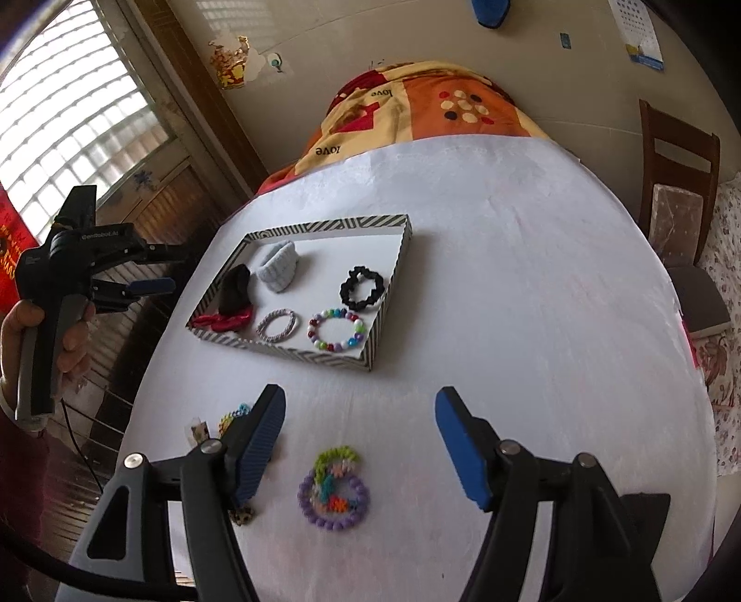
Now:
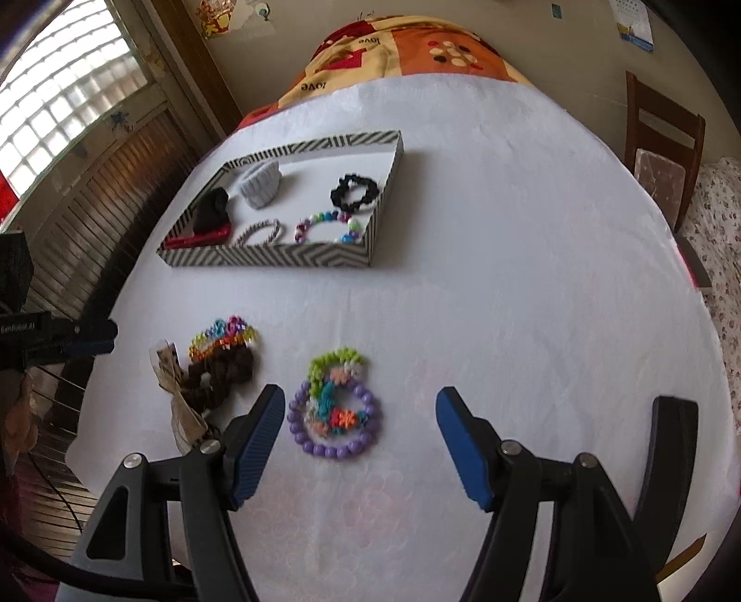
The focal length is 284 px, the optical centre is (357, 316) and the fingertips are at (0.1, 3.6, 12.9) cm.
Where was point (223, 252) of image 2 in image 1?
[245, 343]
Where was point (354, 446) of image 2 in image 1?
[346, 523]
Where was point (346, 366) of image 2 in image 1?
[344, 463]
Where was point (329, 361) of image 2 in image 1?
[331, 456]
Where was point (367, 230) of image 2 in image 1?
[370, 335]
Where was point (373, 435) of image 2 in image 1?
[361, 516]
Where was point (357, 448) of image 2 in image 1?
[348, 525]
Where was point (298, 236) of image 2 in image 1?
[311, 333]
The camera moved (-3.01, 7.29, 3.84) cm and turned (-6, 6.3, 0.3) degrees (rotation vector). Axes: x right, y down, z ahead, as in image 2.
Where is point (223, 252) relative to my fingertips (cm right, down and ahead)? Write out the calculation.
In image 1: (245, 343)
Lens distortion: too large to triangulate
Depth ≈ 29.2 cm
Right of the camera ≈ -15.3 cm
Down from the camera ≈ -7.3 cm
Offset = (right, down, depth) - fingertips = (-15.3, -7.3, 29.2) - (0.1, 3.6, 12.9) = (-15.4, -10.9, 16.3) cm
Is that point where the fingertips would close? no
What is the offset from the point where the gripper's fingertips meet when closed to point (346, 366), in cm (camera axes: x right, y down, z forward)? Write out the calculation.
In image 1: (344, 463)
Lens distortion: too large to triangulate
Depth ≈ 21.0 cm
Right of the camera = (x - centre x) × depth / focal length = (346 - 357) × 21.0 / 284 = -0.8 cm
Down from the camera = (y - centre y) × depth / focal length = (366 - 316) × 21.0 / 284 = 3.7 cm
Offset = (right, down, depth) - fingertips = (-0.8, 3.7, 21.0) - (0.1, 3.6, 12.9) = (-0.9, 0.1, 8.1) cm
Is that point where the fingertips would close? no
